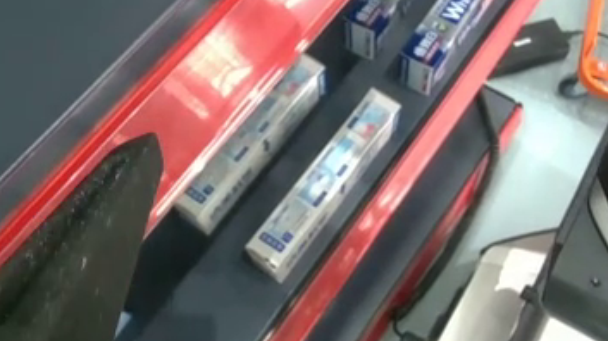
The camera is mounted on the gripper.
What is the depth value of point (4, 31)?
~0.208 meters.

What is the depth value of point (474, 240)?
~1.120 meters.

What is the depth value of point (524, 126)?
~1.209 meters.

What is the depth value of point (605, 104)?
~1.218 meters.

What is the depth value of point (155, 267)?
~0.626 meters.

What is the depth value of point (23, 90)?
~0.195 meters.

